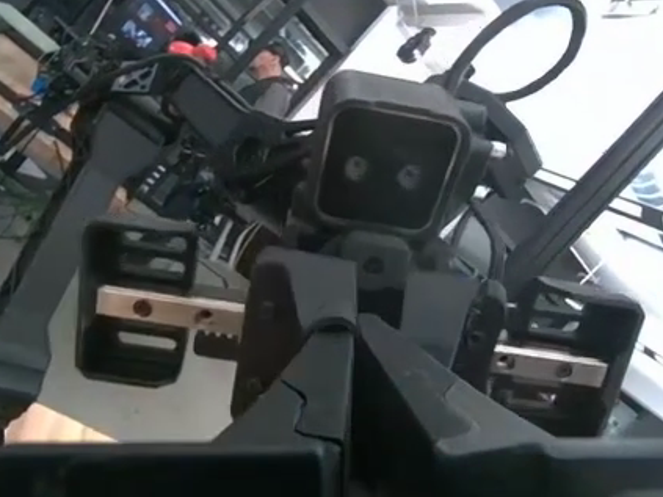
Which is more close to camera, pixel 612,65 or pixel 13,196?
pixel 13,196
which of pixel 444,162 and pixel 306,400 does the camera see from farther away
pixel 444,162
distance from camera to pixel 30,121?
around 143.7 centimetres
How far does pixel 623,369 lie from the point of view of this shot?
around 17.5 centimetres
What's the distance to pixel 129,152 from the camera position?
around 45.3 centimetres
So how far is pixel 129,152 from pixel 612,65?
around 339.3 centimetres
I need the actual distance from pixel 13,196 to pixel 306,400, not the on-screen one.
around 277.6 centimetres
